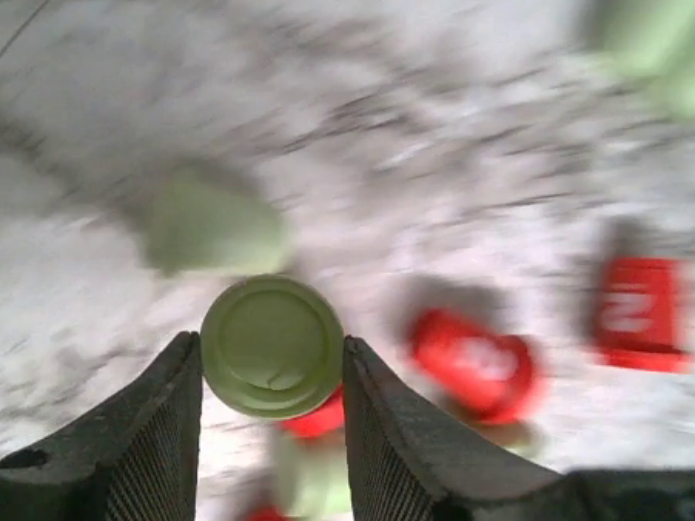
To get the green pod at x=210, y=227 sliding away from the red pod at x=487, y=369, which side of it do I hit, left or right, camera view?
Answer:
right
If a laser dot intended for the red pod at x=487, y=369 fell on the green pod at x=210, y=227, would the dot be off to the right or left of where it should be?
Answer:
left
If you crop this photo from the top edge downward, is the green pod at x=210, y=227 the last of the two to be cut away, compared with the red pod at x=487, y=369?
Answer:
no
